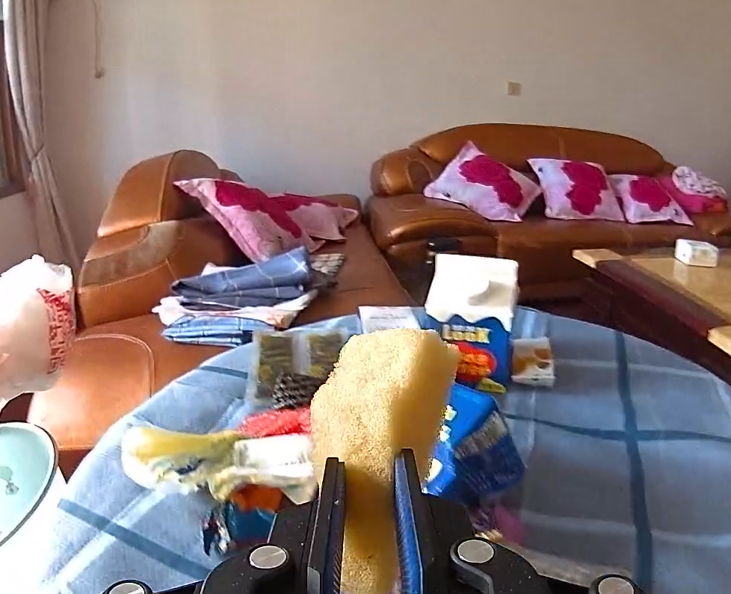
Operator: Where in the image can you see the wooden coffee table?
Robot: [726, 288]
